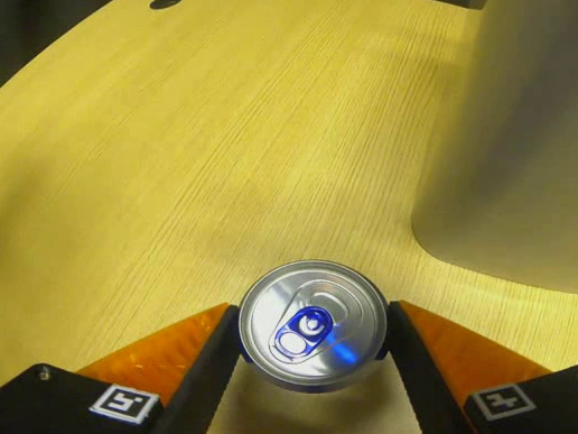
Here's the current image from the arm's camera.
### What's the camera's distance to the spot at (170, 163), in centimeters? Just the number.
28.5

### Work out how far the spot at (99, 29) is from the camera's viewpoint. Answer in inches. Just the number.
16.3

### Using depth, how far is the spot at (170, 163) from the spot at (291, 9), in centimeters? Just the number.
27.9

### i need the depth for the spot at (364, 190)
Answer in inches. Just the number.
10.1

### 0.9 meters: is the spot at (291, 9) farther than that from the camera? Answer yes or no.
No

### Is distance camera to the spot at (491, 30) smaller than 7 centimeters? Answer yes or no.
No

